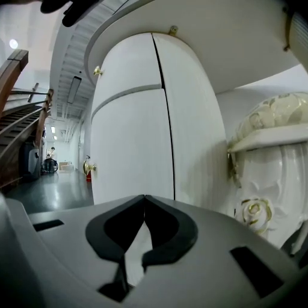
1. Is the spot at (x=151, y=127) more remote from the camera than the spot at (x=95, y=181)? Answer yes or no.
No.
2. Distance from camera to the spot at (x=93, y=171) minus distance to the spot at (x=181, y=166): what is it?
4.3 cm.
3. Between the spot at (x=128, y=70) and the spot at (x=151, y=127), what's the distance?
11.8 cm.
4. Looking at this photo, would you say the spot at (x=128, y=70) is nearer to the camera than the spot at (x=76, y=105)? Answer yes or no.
Yes.
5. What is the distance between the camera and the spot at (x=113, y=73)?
13.2 cm.
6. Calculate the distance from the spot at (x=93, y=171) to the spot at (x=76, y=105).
386.8 cm.
